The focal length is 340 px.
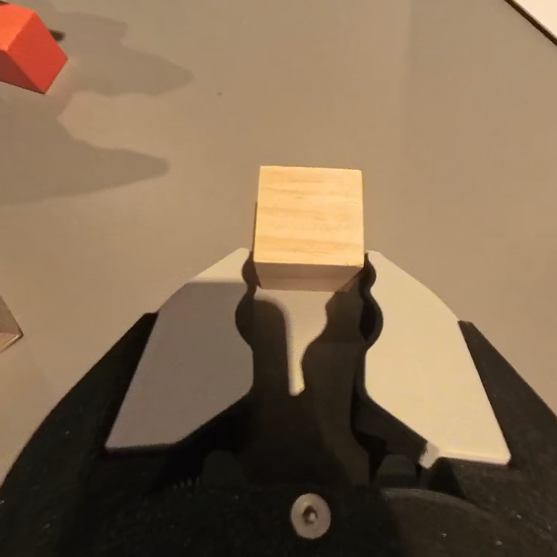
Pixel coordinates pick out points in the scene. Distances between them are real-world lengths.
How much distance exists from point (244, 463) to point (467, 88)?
22.1 centimetres

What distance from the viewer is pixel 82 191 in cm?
17.2

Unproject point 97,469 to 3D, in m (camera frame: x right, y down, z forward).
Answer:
(-0.029, 0.032, 0.061)

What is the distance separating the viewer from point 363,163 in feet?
0.567

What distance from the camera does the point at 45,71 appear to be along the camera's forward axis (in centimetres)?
18.3

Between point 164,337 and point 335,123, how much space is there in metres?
0.147

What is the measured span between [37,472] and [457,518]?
6.6 cm

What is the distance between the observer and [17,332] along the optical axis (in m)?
0.152

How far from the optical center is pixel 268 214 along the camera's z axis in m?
0.125

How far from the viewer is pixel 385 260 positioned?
0.110 meters

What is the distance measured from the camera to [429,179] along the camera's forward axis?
0.169 m

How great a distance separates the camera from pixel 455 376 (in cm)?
7.1

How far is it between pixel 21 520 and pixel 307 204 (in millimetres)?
106

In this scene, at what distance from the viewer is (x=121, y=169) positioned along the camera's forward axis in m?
0.175

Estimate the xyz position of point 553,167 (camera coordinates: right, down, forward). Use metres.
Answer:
(0.148, -0.059, 0.169)

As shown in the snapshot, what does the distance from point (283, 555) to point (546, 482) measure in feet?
0.144

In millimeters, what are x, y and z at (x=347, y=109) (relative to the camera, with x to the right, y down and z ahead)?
(39, -92, 182)
